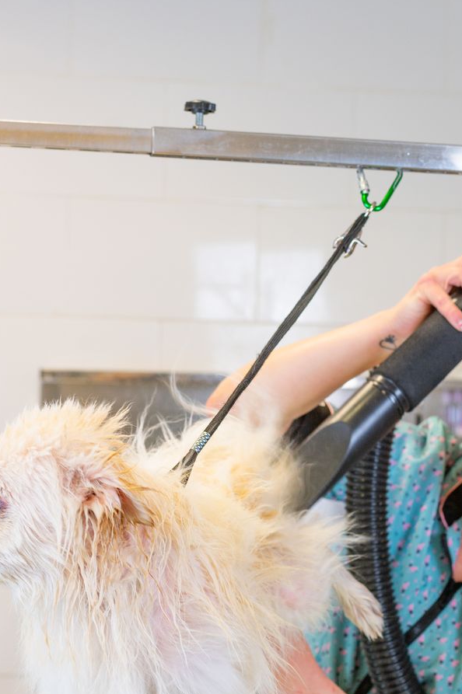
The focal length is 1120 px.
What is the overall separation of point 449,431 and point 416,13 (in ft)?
4.69

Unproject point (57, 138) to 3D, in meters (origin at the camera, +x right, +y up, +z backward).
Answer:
(-0.16, 0.19, -1.07)

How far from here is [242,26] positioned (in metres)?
2.82

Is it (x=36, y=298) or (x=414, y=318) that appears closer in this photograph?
(x=414, y=318)

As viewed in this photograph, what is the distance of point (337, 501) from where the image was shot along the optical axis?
1626 mm

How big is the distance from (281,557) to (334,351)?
1.19 feet

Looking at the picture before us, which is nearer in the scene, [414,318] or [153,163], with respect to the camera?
[414,318]

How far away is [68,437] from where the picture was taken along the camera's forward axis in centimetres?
86

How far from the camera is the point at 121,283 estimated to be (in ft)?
9.06

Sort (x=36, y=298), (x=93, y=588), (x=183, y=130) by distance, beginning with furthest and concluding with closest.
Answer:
(x=36, y=298), (x=183, y=130), (x=93, y=588)

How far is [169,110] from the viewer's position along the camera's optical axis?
280 cm

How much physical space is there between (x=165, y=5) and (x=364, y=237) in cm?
75

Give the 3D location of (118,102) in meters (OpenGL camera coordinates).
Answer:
(-0.27, 0.60, -2.79)

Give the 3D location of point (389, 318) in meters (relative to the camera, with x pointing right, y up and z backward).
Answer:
(0.17, 0.03, -1.23)

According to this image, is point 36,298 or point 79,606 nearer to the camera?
point 79,606

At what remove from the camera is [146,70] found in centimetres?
280

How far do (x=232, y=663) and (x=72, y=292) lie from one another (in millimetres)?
1947

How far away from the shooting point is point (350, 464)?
97cm

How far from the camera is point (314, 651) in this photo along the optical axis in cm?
154

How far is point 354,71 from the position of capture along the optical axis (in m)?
2.85

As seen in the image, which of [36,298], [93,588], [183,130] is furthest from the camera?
[36,298]

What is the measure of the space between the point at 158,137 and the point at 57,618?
1.55 feet

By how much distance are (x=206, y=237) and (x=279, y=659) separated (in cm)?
193
